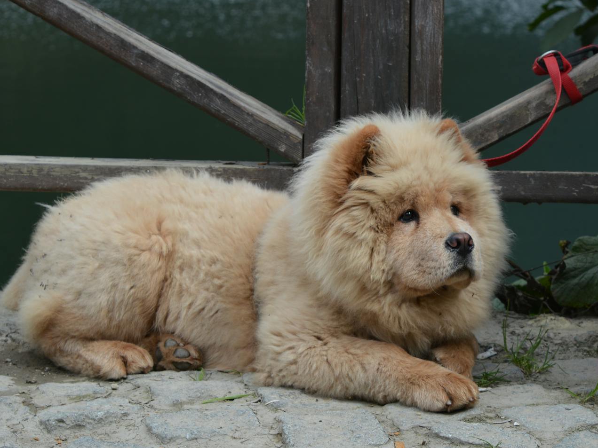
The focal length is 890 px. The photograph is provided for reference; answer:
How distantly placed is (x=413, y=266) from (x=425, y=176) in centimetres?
34

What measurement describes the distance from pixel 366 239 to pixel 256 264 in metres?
0.62

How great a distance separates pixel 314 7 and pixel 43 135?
6.33 metres

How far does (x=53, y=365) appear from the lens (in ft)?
12.3

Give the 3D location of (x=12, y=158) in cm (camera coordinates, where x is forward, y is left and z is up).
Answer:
(441, 139, 32)

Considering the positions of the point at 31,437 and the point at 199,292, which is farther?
the point at 199,292

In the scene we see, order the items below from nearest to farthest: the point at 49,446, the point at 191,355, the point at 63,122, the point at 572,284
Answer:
1. the point at 49,446
2. the point at 191,355
3. the point at 572,284
4. the point at 63,122

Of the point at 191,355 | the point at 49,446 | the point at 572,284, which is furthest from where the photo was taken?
the point at 572,284

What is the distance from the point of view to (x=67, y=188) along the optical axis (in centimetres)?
439

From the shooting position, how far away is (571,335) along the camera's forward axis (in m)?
4.08

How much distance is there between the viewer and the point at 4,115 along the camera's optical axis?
32.9 feet

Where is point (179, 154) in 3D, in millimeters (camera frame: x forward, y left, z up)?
(9532, 1263, 741)

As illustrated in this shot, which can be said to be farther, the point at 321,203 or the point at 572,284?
the point at 572,284

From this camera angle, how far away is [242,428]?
2966 millimetres

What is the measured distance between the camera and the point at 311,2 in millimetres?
4044

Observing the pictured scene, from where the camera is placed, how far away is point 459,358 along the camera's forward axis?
3346 millimetres

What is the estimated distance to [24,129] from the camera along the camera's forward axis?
979cm

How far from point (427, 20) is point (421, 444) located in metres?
2.05

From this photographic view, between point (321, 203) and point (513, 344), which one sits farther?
point (513, 344)

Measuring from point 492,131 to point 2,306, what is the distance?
8.21 ft

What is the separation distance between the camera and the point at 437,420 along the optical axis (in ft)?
9.75

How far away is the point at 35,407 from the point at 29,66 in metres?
9.50

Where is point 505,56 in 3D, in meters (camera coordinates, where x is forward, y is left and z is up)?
(11.48, -2.69, 2.19)
